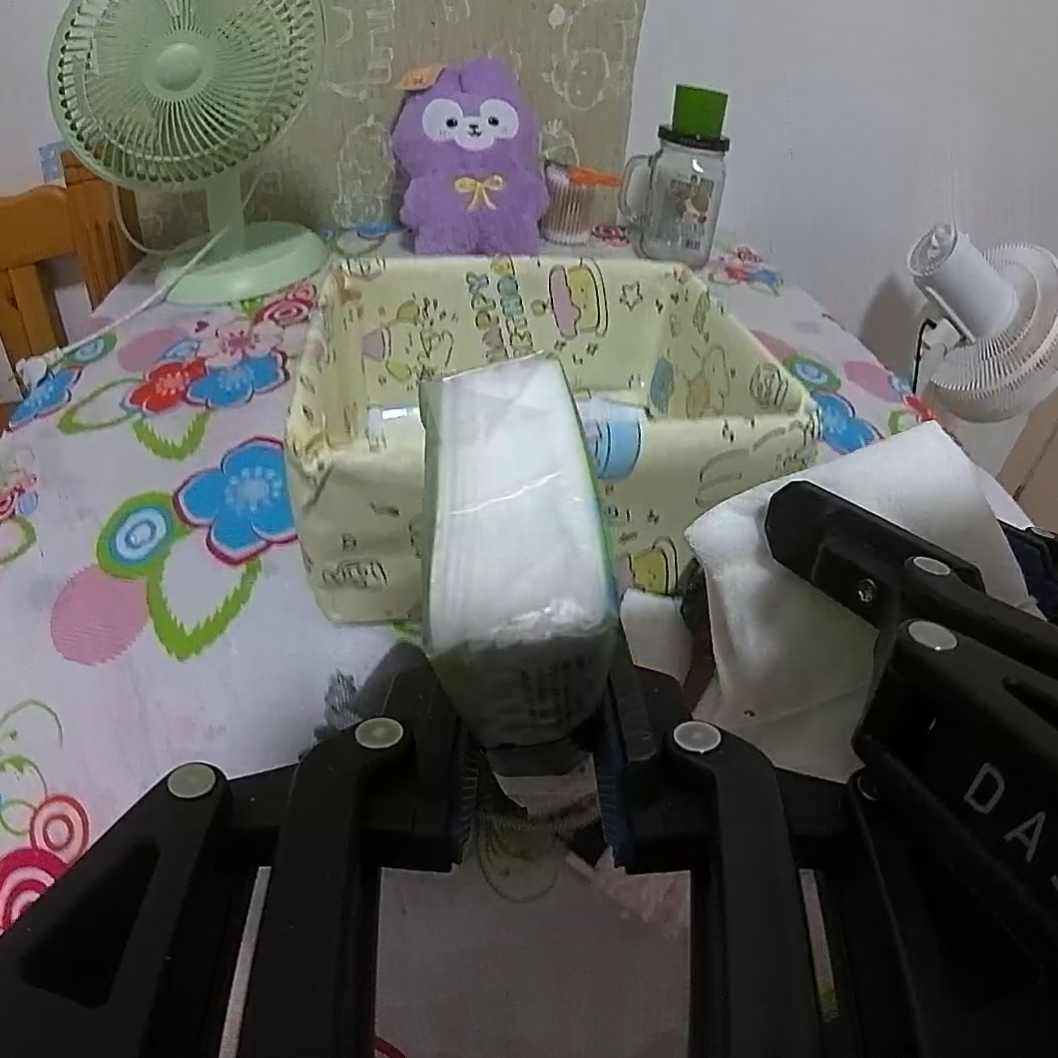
A grasp on the tissue pack requires a jaw opening of about 0.9 inches.
The camera is separated from the counter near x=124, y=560 by 9.9 inches.
The longest measurement of the tissue pack is around 2.3 inches.
In this image, the depth of the cloth is roughly 4.9 inches.
The camera is separated from the fuzzy purple plush toy by 19.9 inches.
The Euclidean distance from the fuzzy purple plush toy near x=468, y=171 to the tissue pack near x=518, y=505 measures 19.8 inches.
The tissue pack is at a depth of 3.1 inches.
